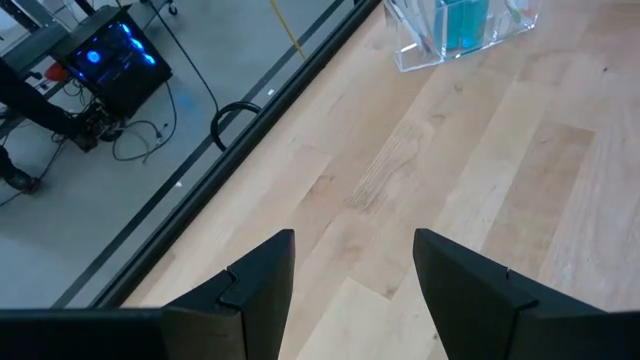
Pixel (451, 249) sits 9 centimeters from the camera.
distance from pixel (209, 251) to pixel (159, 79) is roughly 229 centimeters
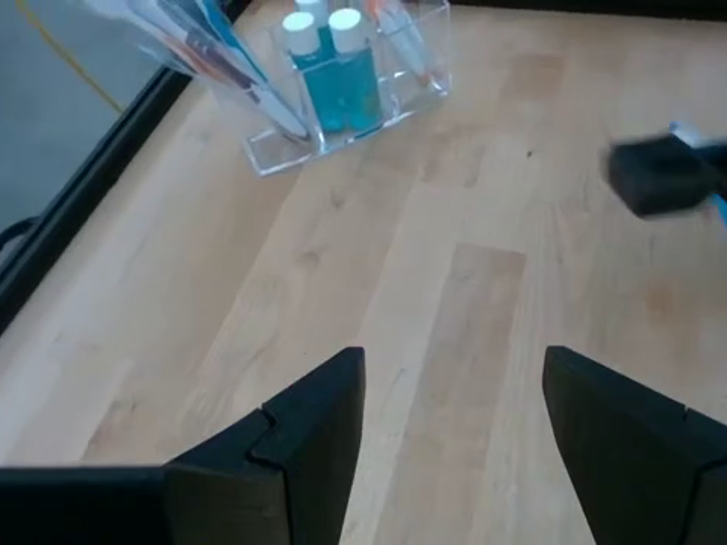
Pixel (346, 28) sits 34 centimeters from the camera.
distance from pixel (529, 41) to pixel (127, 370) is roughly 43 centimeters
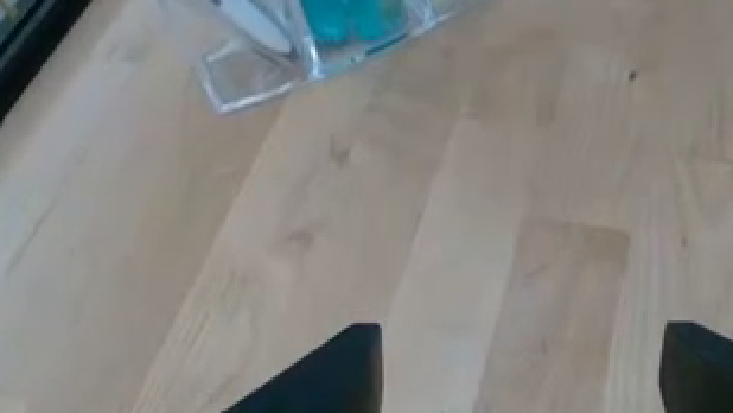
Pixel (582, 36) sits 40 centimeters from the camera.
distance from pixel (141, 58) to pixel (340, 103) is roughly 13 centimeters
